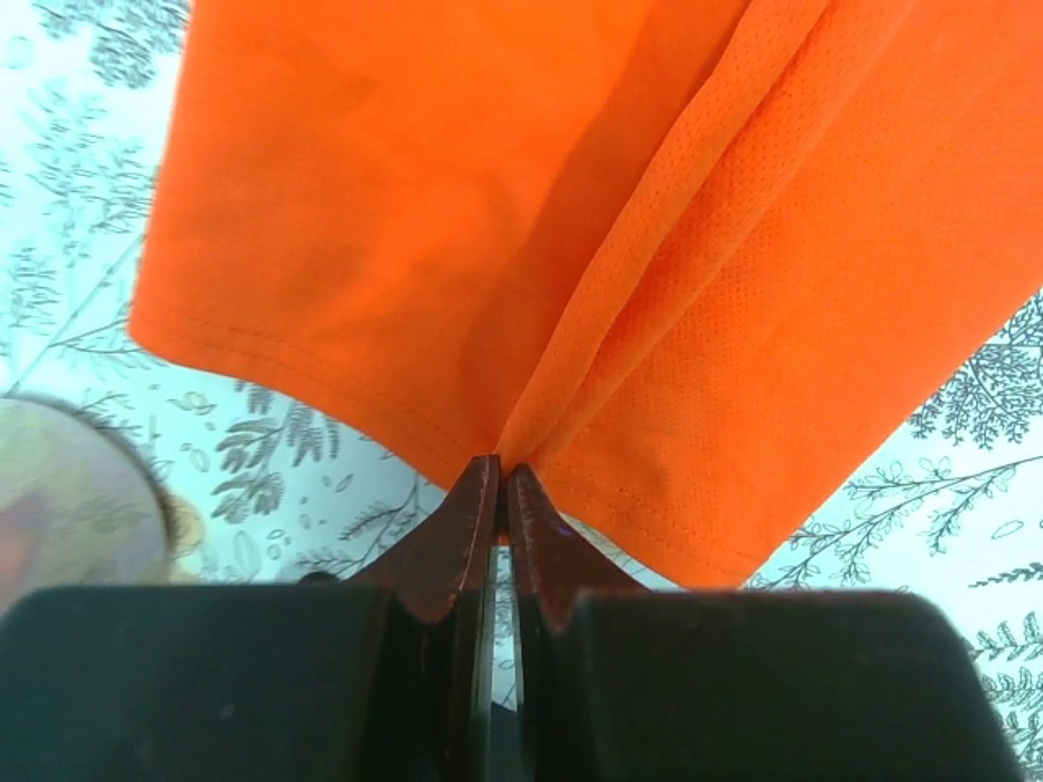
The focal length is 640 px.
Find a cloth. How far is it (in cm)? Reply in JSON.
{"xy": [696, 243], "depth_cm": 13.7}
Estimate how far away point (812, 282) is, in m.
0.147
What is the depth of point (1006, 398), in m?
0.162
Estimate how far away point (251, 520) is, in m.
0.222
